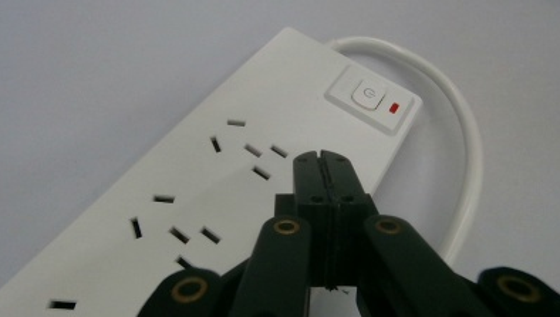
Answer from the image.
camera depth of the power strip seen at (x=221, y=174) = 12 centimetres.
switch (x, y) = (x=370, y=97)
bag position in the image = No bag in view.
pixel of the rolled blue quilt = Not in this picture.
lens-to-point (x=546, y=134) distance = 18 centimetres.
